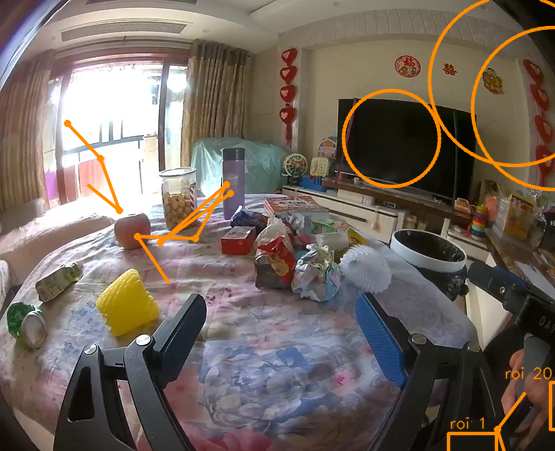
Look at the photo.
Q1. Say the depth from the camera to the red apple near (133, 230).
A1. 35.4 cm

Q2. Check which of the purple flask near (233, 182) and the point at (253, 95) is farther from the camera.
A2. The point at (253, 95)

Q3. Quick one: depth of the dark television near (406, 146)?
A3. 126.3 cm

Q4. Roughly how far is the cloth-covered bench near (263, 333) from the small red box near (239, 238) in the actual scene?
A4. 19.2 cm

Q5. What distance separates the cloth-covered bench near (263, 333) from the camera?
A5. 21.4 cm

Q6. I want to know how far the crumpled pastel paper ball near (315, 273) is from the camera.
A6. 25.7 cm

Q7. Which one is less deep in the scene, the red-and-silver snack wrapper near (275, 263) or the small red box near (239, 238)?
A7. The red-and-silver snack wrapper

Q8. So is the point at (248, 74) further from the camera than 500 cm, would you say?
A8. No

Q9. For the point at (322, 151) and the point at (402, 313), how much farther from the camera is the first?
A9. 160.3 cm

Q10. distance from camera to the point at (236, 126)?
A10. 231.8 cm

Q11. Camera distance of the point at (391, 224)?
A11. 134.8 cm

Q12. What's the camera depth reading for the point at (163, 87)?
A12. 149.8 cm

